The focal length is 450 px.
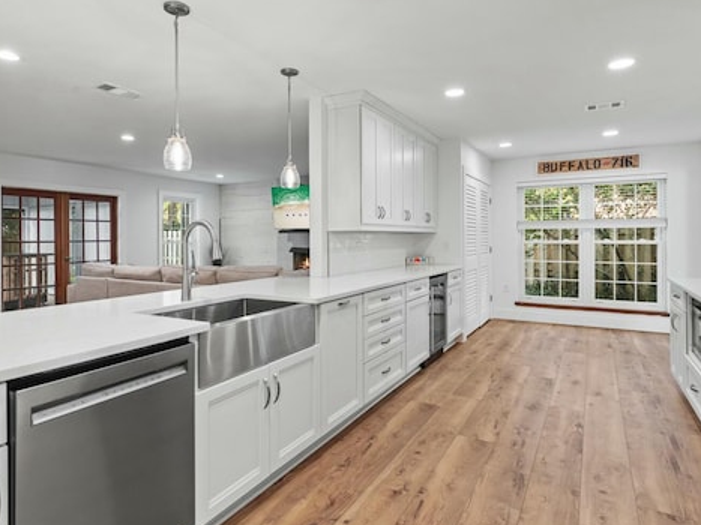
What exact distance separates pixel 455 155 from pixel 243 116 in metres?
2.46

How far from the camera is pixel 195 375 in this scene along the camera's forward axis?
1.72 m

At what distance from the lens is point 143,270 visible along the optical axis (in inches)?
196

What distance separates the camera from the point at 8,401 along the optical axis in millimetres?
1157

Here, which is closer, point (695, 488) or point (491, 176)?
point (695, 488)

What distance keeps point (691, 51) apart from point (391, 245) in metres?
2.87

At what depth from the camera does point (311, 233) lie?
365 cm

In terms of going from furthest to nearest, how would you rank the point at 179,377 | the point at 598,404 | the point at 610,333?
the point at 610,333
the point at 598,404
the point at 179,377

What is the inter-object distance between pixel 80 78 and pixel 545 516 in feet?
12.6

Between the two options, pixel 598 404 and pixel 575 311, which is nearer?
pixel 598 404

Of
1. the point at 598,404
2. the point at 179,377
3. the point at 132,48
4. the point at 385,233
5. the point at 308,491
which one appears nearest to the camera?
the point at 179,377

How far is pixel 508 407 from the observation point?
3.30 meters

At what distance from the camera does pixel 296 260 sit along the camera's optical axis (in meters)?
8.29

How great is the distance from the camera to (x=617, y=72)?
10.3ft

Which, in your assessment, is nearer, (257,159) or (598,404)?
(598,404)

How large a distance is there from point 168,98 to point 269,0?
1.90 metres

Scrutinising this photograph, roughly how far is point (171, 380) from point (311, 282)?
68.0 inches

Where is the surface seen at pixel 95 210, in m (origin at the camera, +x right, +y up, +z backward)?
(-4.18, 0.85, -7.18)

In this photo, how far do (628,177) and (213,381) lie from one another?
19.4 feet

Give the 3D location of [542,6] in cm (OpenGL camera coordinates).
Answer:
(93, 125, -218)

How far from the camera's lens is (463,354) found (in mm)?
4707

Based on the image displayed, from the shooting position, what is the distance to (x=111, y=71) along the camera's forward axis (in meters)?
2.96

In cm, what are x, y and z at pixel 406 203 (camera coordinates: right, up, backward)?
(54, 59, -448)
